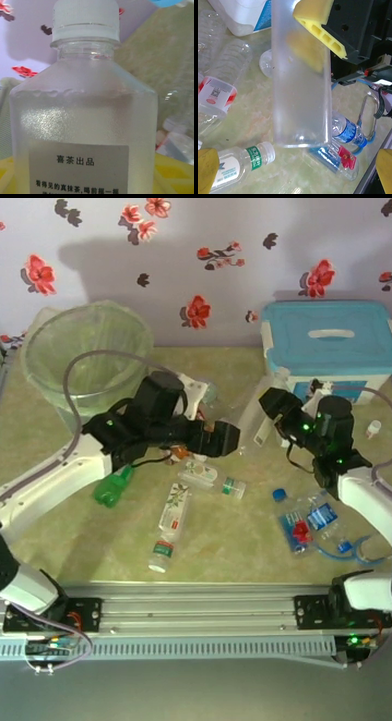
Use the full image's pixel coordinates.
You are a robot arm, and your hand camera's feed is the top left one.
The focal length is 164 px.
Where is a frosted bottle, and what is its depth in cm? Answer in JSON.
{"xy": [85, 127], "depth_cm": 5.4}
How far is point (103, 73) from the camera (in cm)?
6.3
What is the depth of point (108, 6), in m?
0.072
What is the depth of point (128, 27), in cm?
46.8
